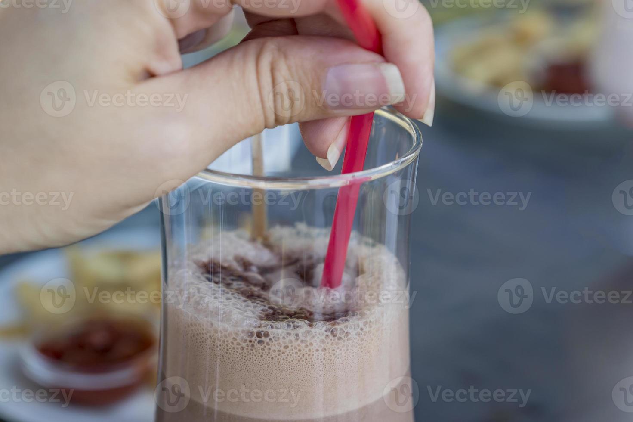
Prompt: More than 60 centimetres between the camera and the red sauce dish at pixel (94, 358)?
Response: no

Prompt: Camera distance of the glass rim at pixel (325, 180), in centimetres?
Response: It's about 26.7 centimetres away.

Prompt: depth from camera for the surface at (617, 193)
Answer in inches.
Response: 21.1 inches or so.

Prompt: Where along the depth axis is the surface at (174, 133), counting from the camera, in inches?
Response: The depth is 10.5 inches.

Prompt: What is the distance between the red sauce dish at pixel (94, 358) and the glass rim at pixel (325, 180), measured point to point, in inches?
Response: Around 8.4 inches, point to point.

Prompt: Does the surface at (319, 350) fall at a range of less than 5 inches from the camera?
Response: no

